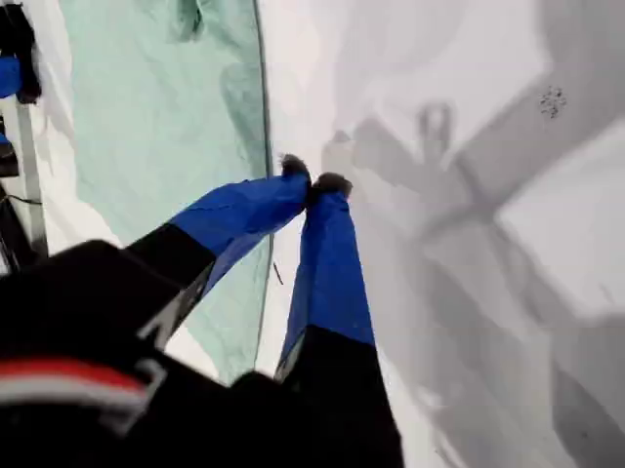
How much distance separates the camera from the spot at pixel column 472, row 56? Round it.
About 5 inches.

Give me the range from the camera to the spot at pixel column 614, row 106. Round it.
About 4 inches.

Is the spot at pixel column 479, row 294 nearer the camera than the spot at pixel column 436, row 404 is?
Yes.

